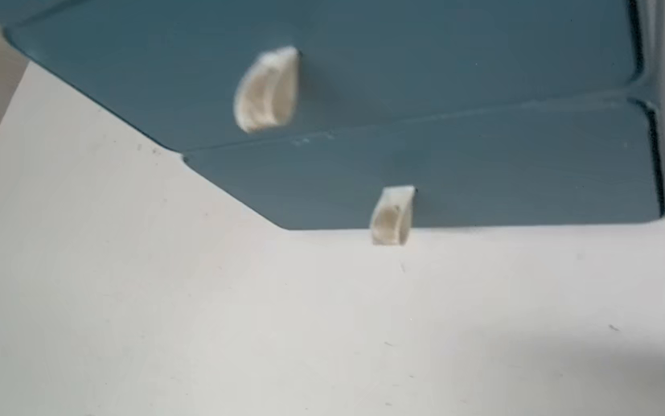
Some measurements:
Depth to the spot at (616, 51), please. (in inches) 4.9 inches, roughly.
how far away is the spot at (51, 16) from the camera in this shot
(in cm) It's about 16.9 centimeters away.
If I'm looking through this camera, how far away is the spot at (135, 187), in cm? The depth is 41.1 centimeters.
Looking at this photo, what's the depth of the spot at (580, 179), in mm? Close to 176 millimeters.
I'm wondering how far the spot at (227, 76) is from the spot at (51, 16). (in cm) About 5.1 centimeters.
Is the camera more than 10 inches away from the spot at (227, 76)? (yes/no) no
